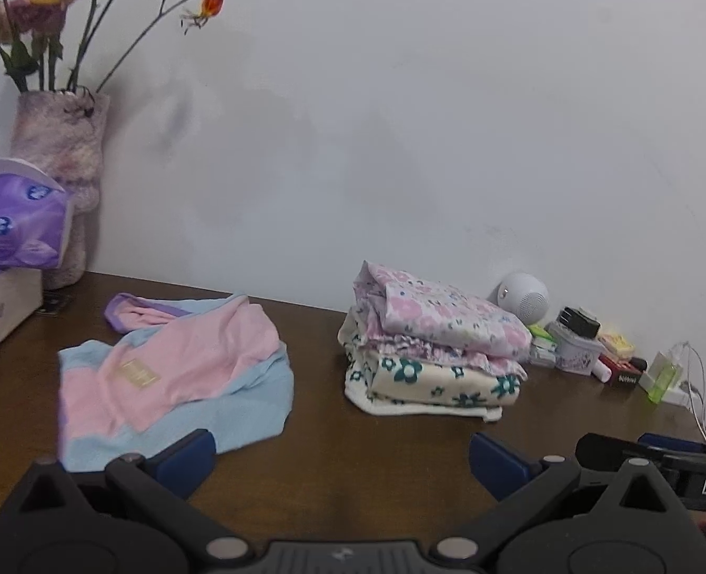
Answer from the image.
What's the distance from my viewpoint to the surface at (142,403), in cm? 23.6 cm
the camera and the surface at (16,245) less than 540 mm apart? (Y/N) Y
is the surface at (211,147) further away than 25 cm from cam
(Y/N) Y
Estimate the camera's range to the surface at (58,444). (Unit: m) 0.192 m
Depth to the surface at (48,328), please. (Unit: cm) 30.9 cm
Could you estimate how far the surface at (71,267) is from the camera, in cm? 39.5 cm
